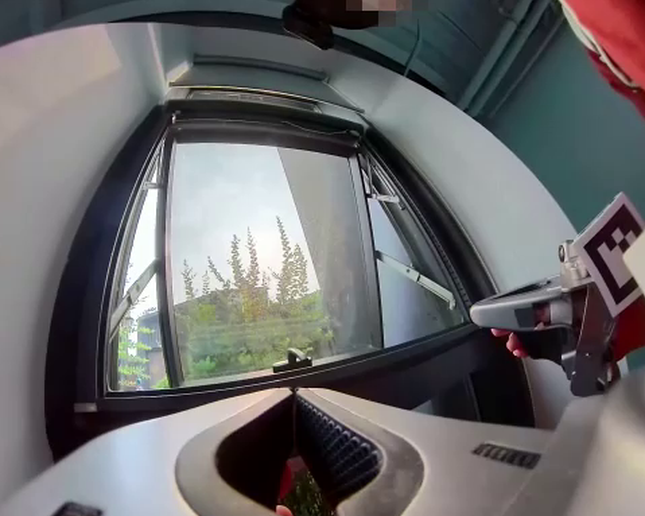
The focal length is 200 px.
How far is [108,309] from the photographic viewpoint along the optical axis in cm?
17.2

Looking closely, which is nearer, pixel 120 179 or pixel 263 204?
pixel 120 179

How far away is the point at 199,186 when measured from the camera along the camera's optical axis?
21.76 inches

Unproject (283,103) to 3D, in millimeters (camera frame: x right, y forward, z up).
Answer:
(-209, 1095, 939)

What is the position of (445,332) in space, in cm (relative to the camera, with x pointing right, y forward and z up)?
(22.5, 33.2, -12.7)

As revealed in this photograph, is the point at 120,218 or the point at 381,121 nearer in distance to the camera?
the point at 120,218

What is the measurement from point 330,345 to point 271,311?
235 mm

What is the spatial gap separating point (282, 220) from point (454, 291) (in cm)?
52.5

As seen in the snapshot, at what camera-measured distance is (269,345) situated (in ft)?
1.832

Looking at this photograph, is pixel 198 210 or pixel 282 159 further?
pixel 282 159

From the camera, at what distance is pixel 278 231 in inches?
25.09

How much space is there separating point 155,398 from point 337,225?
2.273 feet

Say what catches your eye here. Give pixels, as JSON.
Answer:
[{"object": "pale strip", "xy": [253, 74]}]

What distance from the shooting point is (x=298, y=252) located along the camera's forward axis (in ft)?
2.150

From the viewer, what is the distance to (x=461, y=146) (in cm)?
47.6

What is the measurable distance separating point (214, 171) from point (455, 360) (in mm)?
784

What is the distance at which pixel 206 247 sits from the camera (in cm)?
53.1

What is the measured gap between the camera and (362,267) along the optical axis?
0.759m
